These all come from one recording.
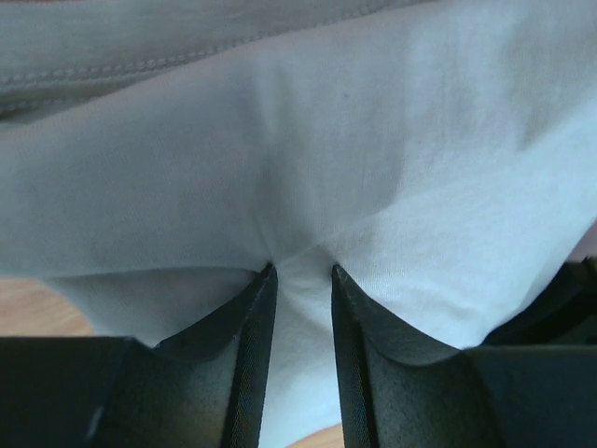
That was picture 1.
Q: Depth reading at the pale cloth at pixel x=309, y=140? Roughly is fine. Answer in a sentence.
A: Measured from the camera, the pale cloth at pixel x=309, y=140 is 12 centimetres away.
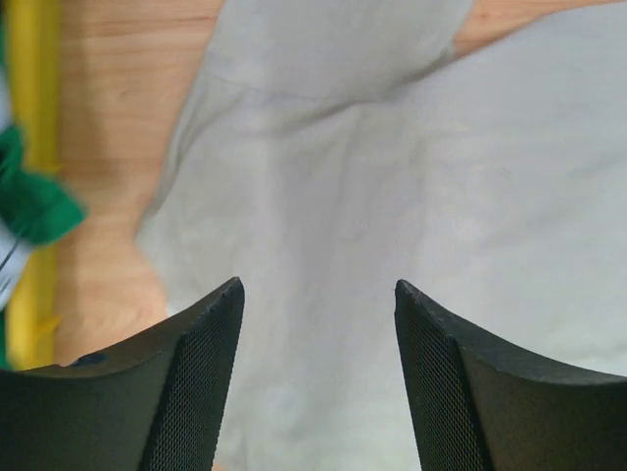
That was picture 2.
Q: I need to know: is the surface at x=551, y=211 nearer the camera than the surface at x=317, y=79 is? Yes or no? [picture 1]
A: No
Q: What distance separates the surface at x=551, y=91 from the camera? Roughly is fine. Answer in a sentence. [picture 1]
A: The distance between the lens and the surface at x=551, y=91 is 14 centimetres.
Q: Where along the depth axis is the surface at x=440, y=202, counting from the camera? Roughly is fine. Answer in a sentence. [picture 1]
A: In camera coordinates, the surface at x=440, y=202 has a depth of 15 centimetres.
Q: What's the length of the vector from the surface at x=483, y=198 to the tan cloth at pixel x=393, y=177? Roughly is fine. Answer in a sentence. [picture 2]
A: Between the surface at x=483, y=198 and the tan cloth at pixel x=393, y=177, the distance is 9 centimetres.
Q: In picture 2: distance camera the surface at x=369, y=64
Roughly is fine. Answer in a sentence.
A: Along the camera's viewing axis, the surface at x=369, y=64 is 31 centimetres out.
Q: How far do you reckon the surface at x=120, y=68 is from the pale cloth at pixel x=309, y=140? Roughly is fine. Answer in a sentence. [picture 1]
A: As the crow flies, the surface at x=120, y=68 to the pale cloth at pixel x=309, y=140 is 6 centimetres.
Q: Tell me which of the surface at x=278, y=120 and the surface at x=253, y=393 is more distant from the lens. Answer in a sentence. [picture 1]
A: Of the surface at x=278, y=120 and the surface at x=253, y=393, the one with the larger depth is the surface at x=278, y=120.
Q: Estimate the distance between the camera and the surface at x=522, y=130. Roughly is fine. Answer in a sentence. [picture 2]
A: Seen from the camera, the surface at x=522, y=130 lies at a depth of 33 centimetres.
